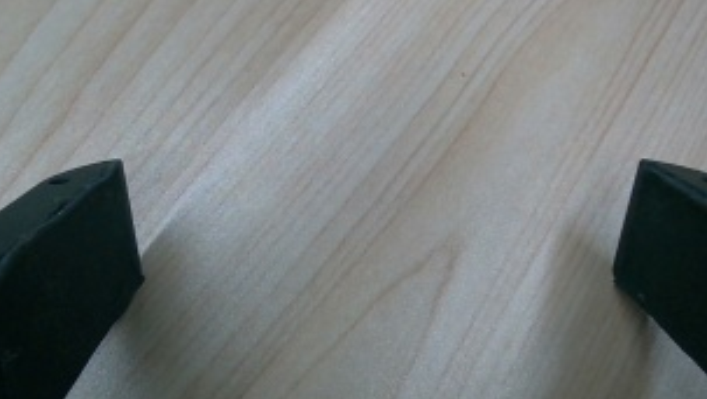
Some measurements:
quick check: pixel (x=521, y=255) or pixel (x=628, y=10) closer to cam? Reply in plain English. Pixel (x=521, y=255), it seems.
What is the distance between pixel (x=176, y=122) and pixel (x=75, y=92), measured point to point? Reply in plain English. It's about 24mm.
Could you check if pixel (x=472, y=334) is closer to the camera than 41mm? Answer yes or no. no
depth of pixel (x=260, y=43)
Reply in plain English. Depth: 116mm.
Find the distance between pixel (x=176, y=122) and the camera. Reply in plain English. Looks like 107mm.
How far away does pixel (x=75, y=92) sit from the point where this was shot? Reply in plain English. That's 109mm.
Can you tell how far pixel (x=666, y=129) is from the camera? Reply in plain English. About 110mm from the camera.
